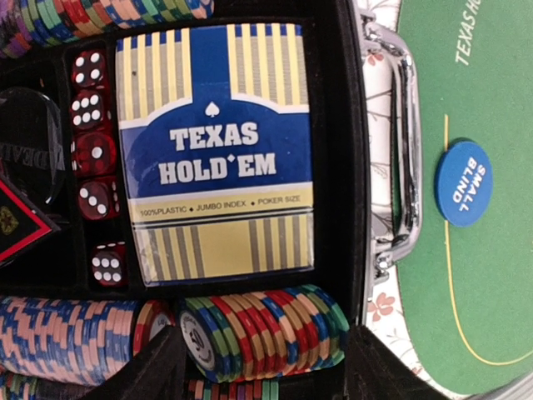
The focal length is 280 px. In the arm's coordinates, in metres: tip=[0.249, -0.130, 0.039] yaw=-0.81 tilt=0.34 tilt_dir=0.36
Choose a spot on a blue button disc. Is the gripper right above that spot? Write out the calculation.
Blue button disc: pixel (463, 179)
Going straight down, the gripper lands at: (265, 340)
Error right in the image ≈ 0.115 m
Error up in the image ≈ 0.056 m
Image right, in the arm's axes = (cos(yaw), sin(yaw)) = (cos(-0.81), sin(-0.81)) = (0.689, -0.724)
Image up, in the arm's axes = (-sin(yaw), cos(yaw)) = (0.724, 0.689)
Move = error right × image right + error up × image up = 0.115 × (0.689, -0.724) + 0.056 × (0.724, 0.689) = (0.120, -0.045) m
Goal = tip + move = (0.249, -0.130) + (0.120, -0.045) = (0.369, -0.175) m
Length of the move = √(0.120² + (-0.045)²) = 0.128 m
Lined up (within 0.02 m)? 0.128 ≥ 0.02, so no
